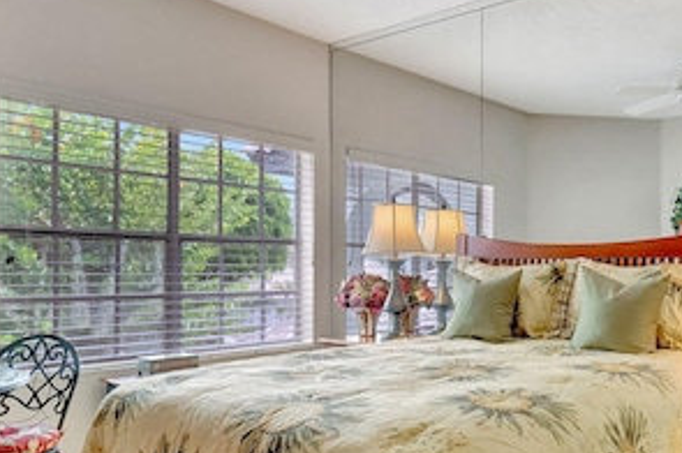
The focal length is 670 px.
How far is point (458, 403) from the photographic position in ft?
5.76

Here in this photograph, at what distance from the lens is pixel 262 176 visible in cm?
468

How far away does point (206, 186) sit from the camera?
439 centimetres

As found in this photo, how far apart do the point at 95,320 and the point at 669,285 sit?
9.82ft

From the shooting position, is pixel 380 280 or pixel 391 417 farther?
pixel 380 280

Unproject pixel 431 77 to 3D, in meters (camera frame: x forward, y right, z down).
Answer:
(4.66, 0.65, -1.02)

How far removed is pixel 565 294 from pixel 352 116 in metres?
2.38

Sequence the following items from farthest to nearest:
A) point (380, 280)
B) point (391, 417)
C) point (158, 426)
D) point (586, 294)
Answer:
point (380, 280)
point (586, 294)
point (158, 426)
point (391, 417)

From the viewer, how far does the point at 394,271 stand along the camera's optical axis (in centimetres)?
435

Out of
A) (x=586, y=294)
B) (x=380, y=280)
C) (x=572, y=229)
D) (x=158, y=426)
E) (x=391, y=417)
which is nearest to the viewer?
(x=391, y=417)

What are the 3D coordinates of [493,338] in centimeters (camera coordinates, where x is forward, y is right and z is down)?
(311, 74, 54)

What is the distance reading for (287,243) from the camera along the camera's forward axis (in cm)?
477

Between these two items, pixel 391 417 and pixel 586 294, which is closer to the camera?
pixel 391 417

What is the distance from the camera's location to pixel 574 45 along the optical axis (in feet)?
12.8

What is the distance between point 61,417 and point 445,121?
277cm

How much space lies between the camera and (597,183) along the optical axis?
11.2ft

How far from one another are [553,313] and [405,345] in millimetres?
742

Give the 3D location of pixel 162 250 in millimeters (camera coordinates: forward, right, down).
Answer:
(4184, -992, 156)

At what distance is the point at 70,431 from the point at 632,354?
2983 mm

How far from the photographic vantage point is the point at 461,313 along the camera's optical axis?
10.8 ft

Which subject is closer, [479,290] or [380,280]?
[479,290]

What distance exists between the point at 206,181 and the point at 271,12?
1.18 m

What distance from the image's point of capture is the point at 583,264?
304 centimetres
